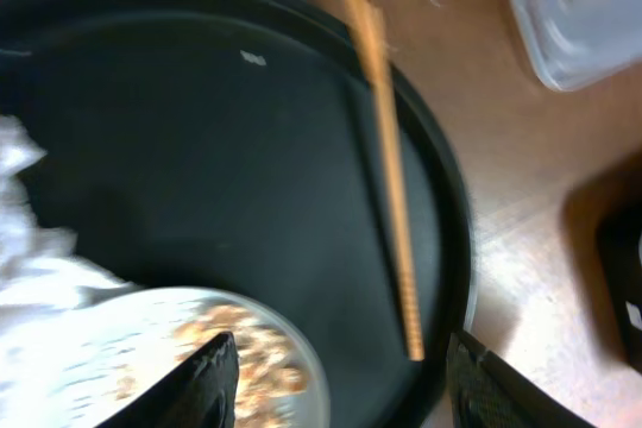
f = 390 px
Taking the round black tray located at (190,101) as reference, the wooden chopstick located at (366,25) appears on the right side in the photo.
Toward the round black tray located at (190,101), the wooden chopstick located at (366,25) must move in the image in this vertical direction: down.
